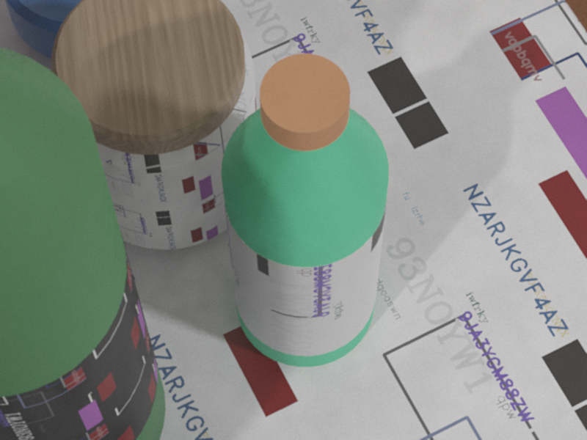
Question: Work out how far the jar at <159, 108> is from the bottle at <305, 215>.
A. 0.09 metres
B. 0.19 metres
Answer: A

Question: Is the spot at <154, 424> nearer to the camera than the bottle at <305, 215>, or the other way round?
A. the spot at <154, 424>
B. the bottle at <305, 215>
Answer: B

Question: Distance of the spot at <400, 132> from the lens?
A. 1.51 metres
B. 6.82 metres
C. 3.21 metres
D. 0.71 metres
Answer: D

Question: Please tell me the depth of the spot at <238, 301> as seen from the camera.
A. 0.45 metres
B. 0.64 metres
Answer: B

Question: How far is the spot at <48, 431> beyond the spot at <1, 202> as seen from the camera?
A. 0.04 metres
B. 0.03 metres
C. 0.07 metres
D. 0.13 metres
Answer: D

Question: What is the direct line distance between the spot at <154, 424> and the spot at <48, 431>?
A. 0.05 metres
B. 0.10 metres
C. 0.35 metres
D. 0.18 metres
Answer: B

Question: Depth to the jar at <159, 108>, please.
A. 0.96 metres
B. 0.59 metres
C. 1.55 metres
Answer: B

